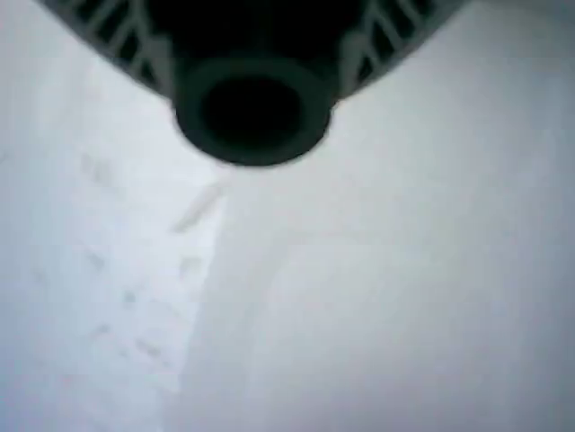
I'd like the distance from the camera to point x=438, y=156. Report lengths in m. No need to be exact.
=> Approx. 0.22 m
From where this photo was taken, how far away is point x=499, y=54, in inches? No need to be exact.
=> Approx. 8 in
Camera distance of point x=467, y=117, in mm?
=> Approx. 210 mm
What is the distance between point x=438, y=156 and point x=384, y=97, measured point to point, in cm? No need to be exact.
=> Approx. 4 cm
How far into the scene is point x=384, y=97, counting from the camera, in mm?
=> Approx. 206 mm
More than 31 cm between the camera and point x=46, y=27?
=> No
